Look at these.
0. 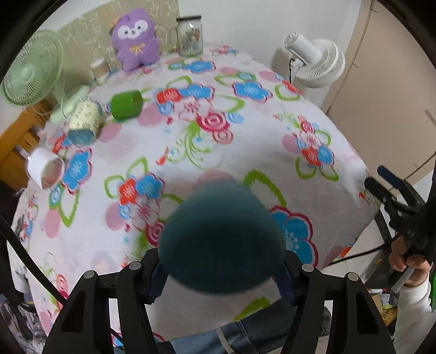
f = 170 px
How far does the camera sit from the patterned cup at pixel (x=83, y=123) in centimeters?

about 19.2 cm

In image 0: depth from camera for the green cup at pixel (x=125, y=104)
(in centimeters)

about 22.4 cm

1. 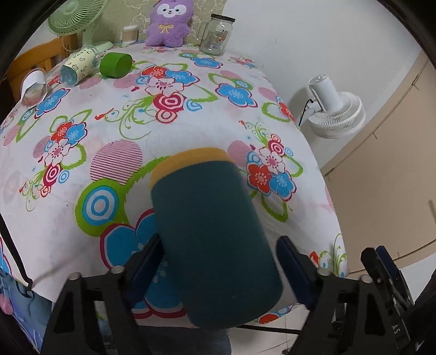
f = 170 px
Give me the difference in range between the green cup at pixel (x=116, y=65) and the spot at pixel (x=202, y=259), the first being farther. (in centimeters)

about 10.6 cm

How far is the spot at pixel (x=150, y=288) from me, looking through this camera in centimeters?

about 10.3 cm

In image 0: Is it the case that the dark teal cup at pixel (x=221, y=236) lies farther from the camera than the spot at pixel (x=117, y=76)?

no

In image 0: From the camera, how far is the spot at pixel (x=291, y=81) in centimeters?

about 59.7 cm

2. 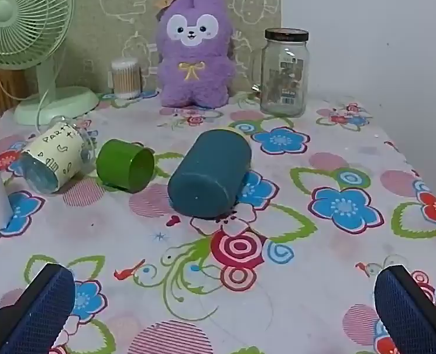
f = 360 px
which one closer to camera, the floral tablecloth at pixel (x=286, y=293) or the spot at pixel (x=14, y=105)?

the floral tablecloth at pixel (x=286, y=293)

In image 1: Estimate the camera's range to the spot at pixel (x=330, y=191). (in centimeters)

about 107.1 cm

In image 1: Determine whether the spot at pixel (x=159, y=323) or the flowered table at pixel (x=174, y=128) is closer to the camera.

the spot at pixel (x=159, y=323)

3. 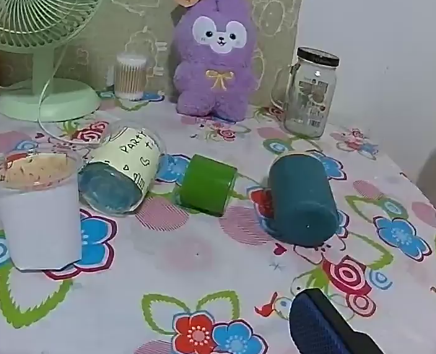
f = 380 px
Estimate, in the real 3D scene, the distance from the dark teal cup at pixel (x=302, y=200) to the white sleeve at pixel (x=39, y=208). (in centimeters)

about 22.9 cm

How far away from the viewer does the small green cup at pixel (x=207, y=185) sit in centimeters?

about 36.8 cm

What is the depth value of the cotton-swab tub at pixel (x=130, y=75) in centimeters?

about 62.8 cm

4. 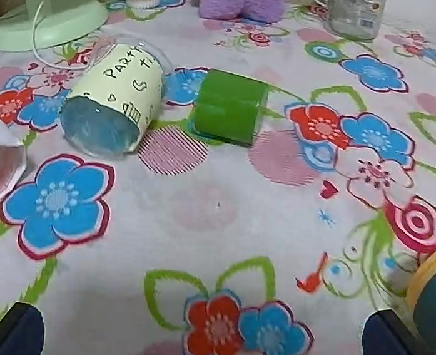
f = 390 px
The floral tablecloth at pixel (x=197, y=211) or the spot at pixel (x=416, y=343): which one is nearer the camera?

the spot at pixel (x=416, y=343)

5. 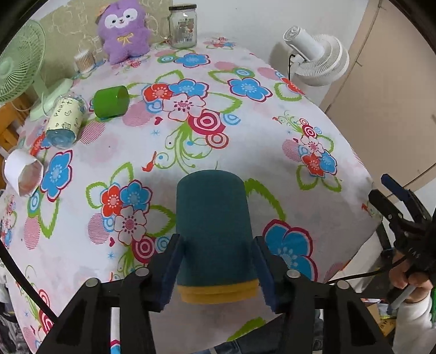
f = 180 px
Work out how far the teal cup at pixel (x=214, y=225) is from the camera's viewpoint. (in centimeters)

about 12.1 cm

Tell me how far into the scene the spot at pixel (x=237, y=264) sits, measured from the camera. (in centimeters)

about 10.9 cm

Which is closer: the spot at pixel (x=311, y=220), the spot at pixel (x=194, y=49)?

the spot at pixel (x=311, y=220)

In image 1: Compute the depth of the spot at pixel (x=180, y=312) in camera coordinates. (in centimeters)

about 10.0 cm

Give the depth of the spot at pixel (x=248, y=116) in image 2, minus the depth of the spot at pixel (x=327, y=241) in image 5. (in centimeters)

41.5 cm

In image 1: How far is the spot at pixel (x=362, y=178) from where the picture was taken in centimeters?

about 78.9 cm

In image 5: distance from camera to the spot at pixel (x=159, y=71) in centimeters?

about 32.2 cm

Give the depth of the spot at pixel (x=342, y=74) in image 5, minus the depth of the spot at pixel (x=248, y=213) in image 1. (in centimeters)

37.0 cm

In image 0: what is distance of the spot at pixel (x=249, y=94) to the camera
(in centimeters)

about 28.6 cm

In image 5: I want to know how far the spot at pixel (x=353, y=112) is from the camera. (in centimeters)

about 87.1 cm

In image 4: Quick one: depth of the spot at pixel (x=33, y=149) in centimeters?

about 28.8 cm

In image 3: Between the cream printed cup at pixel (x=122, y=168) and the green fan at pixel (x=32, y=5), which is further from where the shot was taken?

the green fan

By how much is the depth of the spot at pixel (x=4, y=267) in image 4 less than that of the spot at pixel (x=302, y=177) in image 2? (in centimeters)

21.0 cm

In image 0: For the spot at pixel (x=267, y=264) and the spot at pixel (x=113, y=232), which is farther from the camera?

the spot at pixel (x=113, y=232)

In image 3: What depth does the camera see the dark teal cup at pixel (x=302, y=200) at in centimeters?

about 35.0 cm

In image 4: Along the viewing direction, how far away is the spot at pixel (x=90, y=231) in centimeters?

about 23.4 cm

